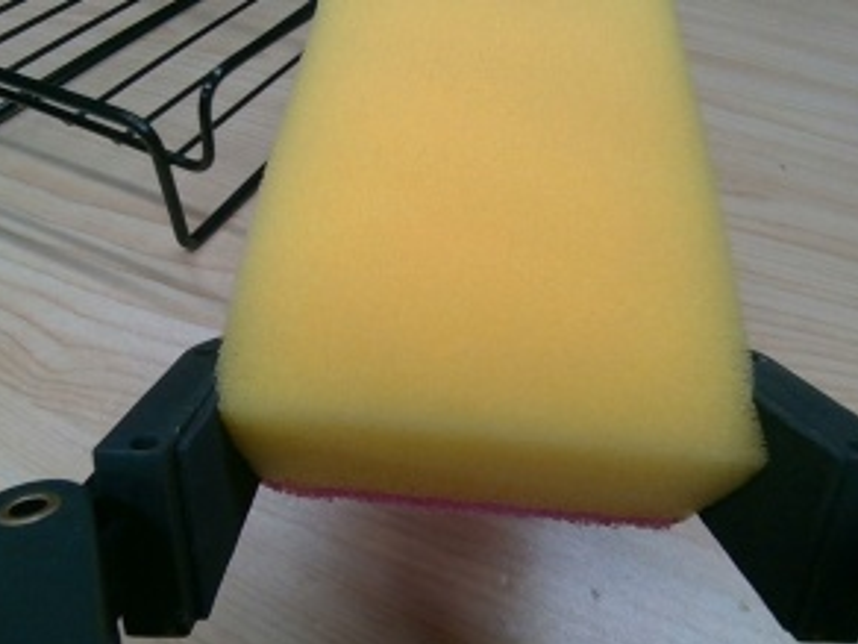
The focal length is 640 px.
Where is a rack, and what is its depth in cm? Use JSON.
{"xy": [22, 48], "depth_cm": 27.1}
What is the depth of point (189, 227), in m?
0.21
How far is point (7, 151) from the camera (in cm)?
22.6
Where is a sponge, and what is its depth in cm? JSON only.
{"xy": [486, 360], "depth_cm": 7.4}
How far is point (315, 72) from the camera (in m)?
0.10
